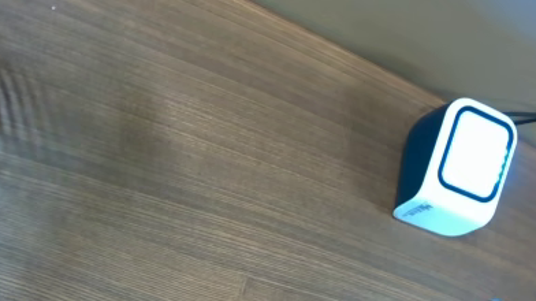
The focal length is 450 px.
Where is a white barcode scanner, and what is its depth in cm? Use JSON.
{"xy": [461, 147], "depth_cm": 42.7}
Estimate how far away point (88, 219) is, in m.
0.37
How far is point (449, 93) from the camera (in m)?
0.54
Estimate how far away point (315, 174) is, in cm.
45.4
